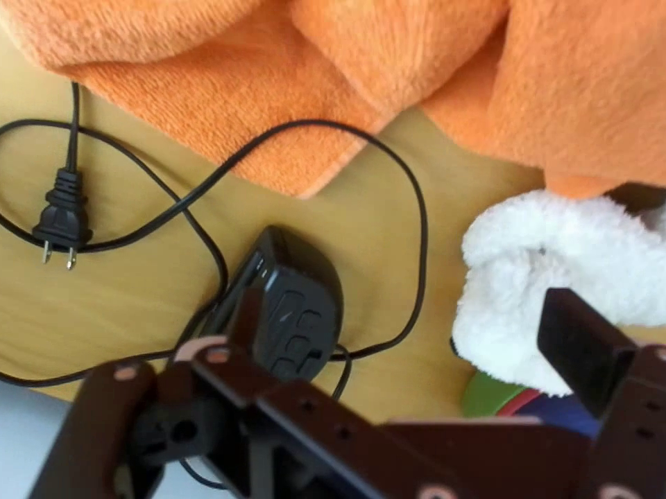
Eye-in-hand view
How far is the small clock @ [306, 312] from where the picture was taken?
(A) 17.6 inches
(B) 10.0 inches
(B) 10.0 inches
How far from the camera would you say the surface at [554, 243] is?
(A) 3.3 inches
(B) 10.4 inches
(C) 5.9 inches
(B) 10.4 inches
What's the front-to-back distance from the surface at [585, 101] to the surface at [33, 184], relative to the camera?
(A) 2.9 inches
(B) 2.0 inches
(A) 2.9 inches
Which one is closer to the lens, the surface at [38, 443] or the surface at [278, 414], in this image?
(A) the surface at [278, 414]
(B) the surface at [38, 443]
(A) the surface at [278, 414]
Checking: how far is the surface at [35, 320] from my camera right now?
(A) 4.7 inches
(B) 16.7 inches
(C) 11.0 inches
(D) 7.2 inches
(C) 11.0 inches
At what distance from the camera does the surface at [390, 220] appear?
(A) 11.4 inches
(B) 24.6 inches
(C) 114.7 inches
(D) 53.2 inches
(A) 11.4 inches
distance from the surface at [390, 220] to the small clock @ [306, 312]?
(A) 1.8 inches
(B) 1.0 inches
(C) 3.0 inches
(C) 3.0 inches
